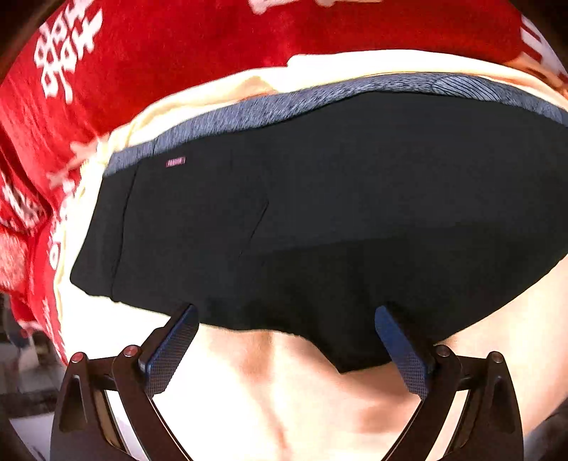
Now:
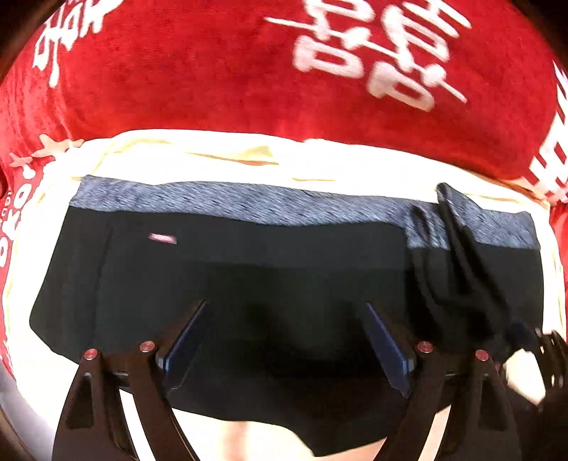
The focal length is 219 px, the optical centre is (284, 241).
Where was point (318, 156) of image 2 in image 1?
[303, 68]
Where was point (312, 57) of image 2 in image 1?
out of view
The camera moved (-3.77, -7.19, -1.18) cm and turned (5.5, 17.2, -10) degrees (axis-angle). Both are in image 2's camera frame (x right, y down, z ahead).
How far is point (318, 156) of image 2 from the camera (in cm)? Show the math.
Match in image 1: (303, 68)
Lens distortion: too large to triangulate
Depth by eye ~ 19.5 cm
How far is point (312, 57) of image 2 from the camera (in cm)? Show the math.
Match in image 1: out of view, so can't triangulate
Depth by eye ~ 12.8 cm
